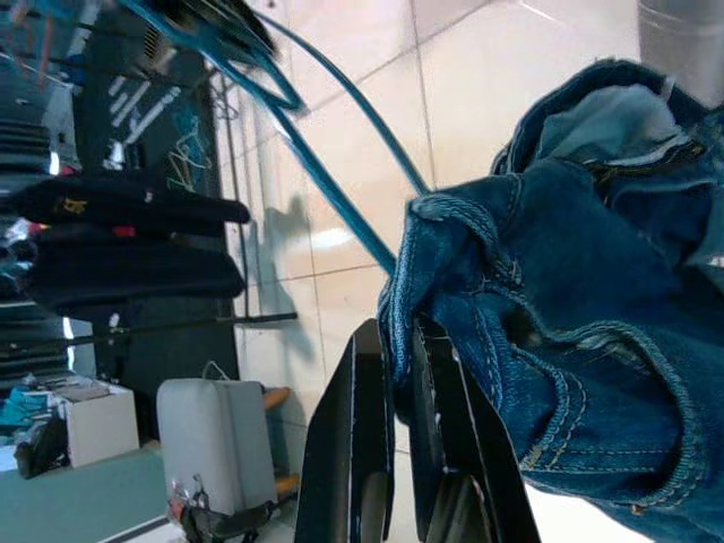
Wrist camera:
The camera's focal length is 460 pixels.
Distance of the denim waistband seen at (451,283) from the lens in centimetres? Format: JSON
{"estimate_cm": 11.6}
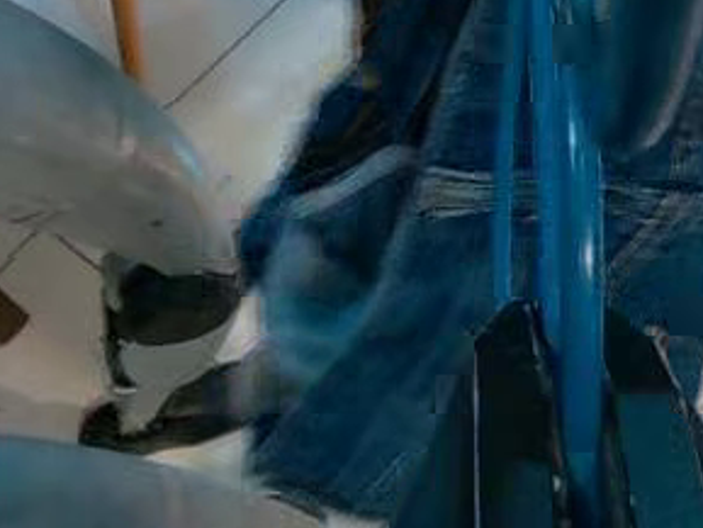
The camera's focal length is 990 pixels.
Distance of the surface at (514,412) from the lens in centimetres? Format: JSON
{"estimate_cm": 8.2}
